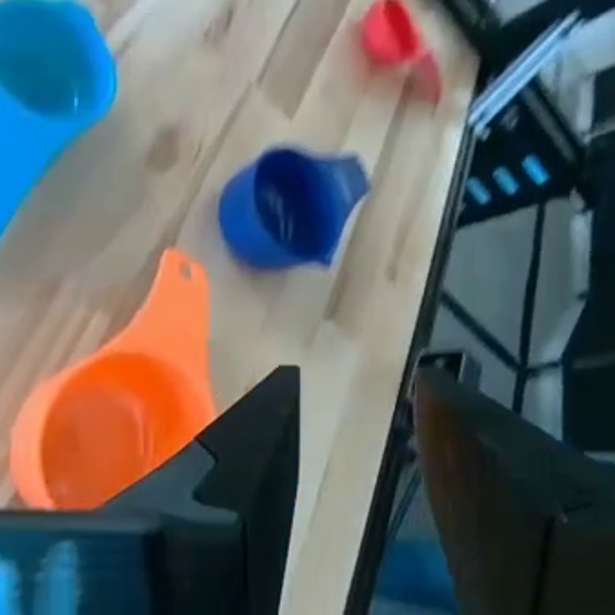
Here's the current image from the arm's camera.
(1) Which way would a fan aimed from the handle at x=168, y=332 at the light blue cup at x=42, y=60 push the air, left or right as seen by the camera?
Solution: Left
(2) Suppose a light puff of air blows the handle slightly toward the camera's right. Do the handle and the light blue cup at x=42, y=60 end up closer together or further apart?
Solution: Further apart
